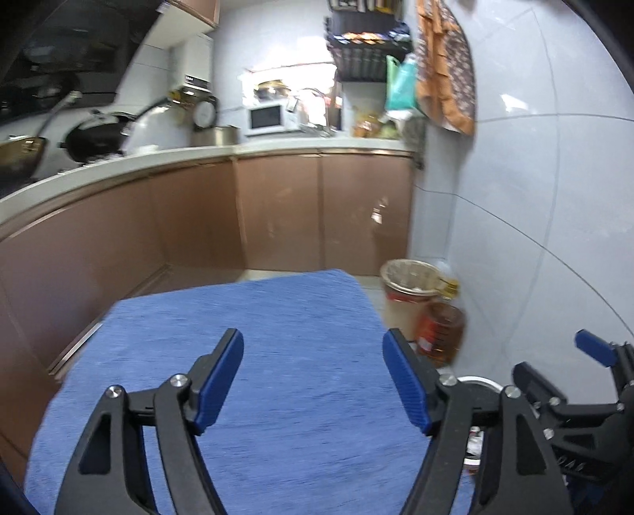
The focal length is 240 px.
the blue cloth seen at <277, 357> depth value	33.5 cm
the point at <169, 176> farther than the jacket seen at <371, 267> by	not in view
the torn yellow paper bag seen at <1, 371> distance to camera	no torn yellow paper bag visible
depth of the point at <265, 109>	141.7 cm
